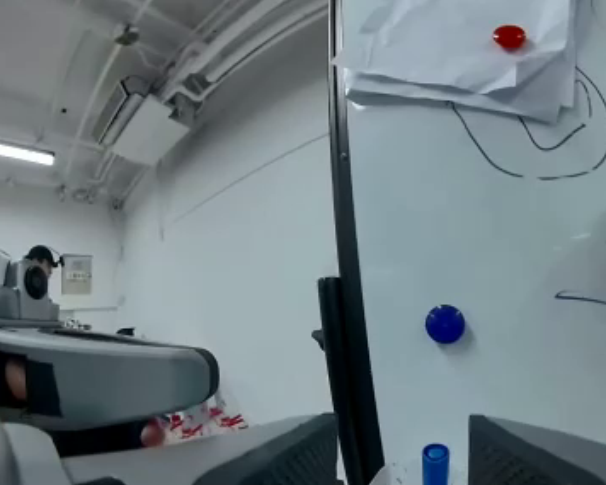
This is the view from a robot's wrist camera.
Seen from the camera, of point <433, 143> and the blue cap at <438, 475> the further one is point <433, 143>.
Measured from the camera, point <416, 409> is 16.3 cm away.
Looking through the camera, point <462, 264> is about 16.1 cm away.
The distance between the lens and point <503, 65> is 16.0 cm.
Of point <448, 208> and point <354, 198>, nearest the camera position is point <448, 208>.
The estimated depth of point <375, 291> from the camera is 20.5 cm.
